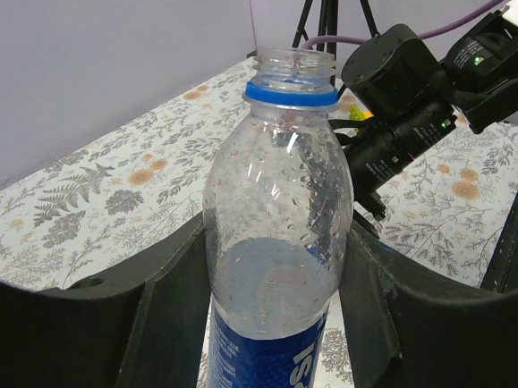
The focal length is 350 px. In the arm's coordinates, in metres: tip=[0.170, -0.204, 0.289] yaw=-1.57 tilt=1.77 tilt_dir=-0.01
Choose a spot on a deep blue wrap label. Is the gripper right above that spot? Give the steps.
Deep blue wrap label: at (242, 361)
Where the gripper would land: (276, 219)
Gap right in the image ≈ -0.013 m
Gap up in the image ≈ -0.047 m
Image right, in the arm's axes = (cos(yaw), sin(yaw)) = (cos(-1.57), sin(-1.57)) = (0.001, -1.000)
Image up, in the arm's axes = (-sin(yaw), cos(yaw)) = (1.000, 0.001)
Move = gap right × image right + gap up × image up = -0.013 × (0.001, -1.000) + (-0.047) × (1.000, 0.001) = (-0.047, 0.013) m
Target = tip + move = (0.170, -0.204) + (-0.047, 0.013) = (0.123, -0.191) m
Length of the move = √((-0.047)² + 0.013²) = 0.049 m
Lined up (within 0.02 m)? 0.049 ≥ 0.02, so no
